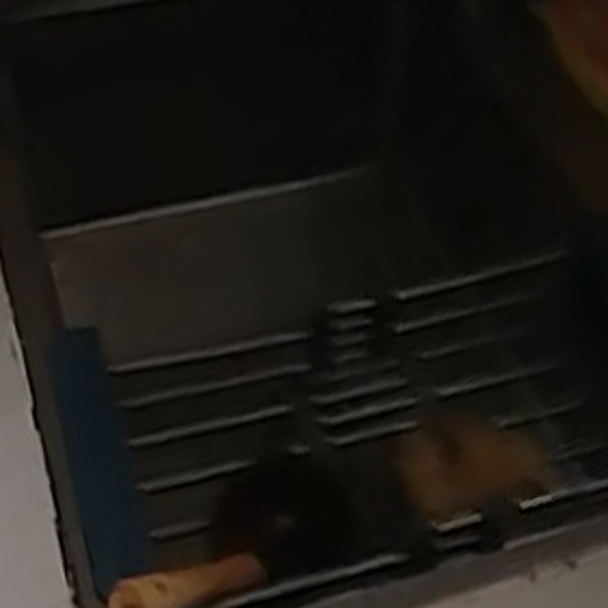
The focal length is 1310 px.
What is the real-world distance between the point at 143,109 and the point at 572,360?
1.421ft

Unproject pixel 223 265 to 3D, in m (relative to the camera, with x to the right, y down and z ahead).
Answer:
(-0.068, -0.034, 1.131)

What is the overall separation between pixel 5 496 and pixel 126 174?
18.63 inches

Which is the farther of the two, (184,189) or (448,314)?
(184,189)

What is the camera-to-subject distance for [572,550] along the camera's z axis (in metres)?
0.665

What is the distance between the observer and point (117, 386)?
0.811 m

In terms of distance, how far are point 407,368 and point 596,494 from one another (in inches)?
7.06

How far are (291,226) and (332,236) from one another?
0.130 ft

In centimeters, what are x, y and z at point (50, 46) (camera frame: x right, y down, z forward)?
(-20.1, -20.5, 104.7)

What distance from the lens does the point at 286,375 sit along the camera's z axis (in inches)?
32.79

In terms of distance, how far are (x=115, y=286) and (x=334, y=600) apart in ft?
1.659

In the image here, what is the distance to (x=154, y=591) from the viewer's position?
0.604 m

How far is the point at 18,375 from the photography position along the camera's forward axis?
755mm

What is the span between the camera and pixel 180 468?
82.6cm

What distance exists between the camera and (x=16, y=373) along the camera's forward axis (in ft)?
2.480

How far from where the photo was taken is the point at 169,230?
3.749 feet

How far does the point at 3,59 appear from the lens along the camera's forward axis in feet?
3.328

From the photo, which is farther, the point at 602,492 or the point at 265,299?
the point at 265,299

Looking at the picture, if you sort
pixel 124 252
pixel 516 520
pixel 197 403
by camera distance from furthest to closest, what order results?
pixel 124 252 → pixel 197 403 → pixel 516 520

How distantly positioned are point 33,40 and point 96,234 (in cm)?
17.2

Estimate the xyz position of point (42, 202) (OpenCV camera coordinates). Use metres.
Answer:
(-0.217, -0.085, 1.100)

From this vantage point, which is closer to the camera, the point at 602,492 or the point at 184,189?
the point at 602,492

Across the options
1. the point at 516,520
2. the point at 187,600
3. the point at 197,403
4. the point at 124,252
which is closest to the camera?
the point at 187,600
